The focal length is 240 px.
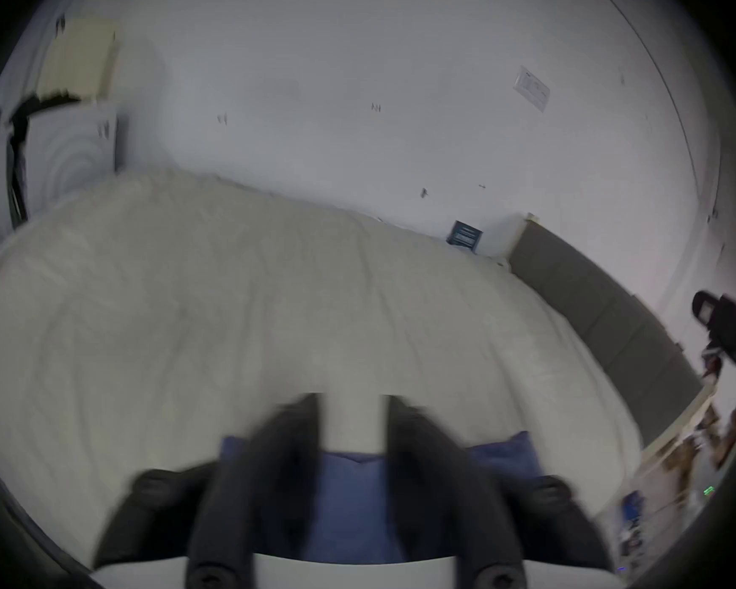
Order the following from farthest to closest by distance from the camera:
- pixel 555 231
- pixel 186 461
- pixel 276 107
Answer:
1. pixel 555 231
2. pixel 276 107
3. pixel 186 461

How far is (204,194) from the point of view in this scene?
0.63m

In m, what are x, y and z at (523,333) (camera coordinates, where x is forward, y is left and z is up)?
(0.614, -0.461, -0.116)

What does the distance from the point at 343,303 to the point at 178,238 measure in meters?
0.40

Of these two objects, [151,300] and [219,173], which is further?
[219,173]

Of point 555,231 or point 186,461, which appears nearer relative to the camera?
point 186,461

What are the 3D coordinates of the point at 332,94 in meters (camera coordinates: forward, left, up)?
(0.765, 0.137, 0.825)

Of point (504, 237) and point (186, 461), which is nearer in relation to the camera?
point (186, 461)

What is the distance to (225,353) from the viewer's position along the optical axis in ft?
0.90

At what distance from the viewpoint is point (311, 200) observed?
1.03 meters

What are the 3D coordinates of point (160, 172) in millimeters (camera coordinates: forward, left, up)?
(662, 858, 508)

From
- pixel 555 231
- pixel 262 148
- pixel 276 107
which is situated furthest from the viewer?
pixel 555 231

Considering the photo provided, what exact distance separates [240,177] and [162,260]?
2.538ft

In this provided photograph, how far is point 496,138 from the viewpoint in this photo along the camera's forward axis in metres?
0.91

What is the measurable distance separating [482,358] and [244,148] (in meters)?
1.17

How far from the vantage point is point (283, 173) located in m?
0.94

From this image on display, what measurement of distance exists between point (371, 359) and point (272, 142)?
99.4 cm

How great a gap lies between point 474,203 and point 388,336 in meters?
1.01

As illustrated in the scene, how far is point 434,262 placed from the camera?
810mm

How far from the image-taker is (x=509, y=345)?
540 mm

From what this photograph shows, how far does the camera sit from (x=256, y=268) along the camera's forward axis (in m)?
0.43

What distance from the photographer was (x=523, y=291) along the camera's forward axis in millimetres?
918

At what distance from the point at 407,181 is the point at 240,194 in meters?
0.72
